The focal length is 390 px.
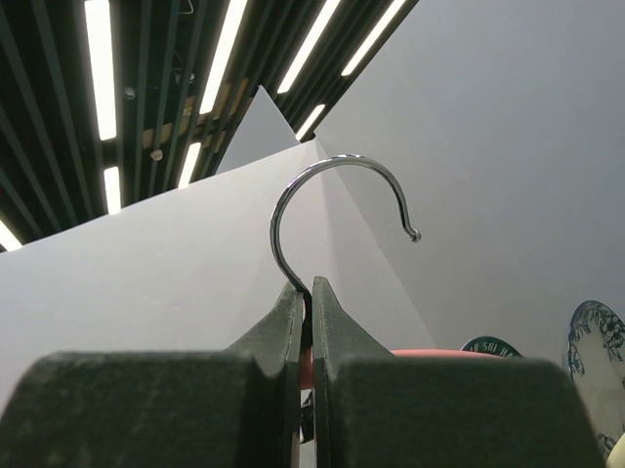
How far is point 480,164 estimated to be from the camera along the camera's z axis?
2.748 ft

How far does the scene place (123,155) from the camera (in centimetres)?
300.1

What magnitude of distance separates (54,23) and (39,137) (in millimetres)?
795

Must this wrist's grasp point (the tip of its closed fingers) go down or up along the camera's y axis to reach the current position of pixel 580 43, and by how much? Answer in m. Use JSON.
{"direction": "up", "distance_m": 0.340}

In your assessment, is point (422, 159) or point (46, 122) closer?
point (422, 159)

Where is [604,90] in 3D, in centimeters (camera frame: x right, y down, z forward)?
(47.8, -24.3, 62.1)

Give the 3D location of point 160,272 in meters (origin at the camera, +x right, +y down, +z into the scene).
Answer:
(-0.372, 0.083, 0.934)

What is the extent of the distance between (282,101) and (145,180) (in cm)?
148.5

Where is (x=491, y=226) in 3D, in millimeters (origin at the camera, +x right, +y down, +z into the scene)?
(410, -27, 876)

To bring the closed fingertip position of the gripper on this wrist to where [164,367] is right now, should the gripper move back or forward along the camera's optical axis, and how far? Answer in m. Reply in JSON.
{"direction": "back", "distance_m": 0.115}

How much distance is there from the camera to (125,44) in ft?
6.818

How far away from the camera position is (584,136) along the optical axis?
2.188 ft

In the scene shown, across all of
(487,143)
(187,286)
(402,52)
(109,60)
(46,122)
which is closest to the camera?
(487,143)

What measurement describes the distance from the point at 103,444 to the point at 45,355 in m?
0.956

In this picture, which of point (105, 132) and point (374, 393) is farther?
point (105, 132)

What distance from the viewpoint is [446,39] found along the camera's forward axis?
790mm

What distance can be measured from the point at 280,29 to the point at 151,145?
1.377 meters

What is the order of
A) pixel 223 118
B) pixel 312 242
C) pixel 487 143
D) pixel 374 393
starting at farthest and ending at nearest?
pixel 223 118 > pixel 312 242 > pixel 487 143 > pixel 374 393

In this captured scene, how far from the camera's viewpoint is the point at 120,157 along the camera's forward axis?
2979 mm

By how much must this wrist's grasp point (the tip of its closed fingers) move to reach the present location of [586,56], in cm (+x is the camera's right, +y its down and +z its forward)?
(45.0, -31.9, 47.3)

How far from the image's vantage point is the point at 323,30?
285.9 centimetres

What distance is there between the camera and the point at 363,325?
1102 mm

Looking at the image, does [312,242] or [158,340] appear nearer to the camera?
[158,340]

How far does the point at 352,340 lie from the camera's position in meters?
0.086

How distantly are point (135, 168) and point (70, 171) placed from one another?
0.512 m

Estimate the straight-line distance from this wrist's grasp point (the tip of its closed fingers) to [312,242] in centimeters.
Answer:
96.4

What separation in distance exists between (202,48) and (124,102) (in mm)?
618
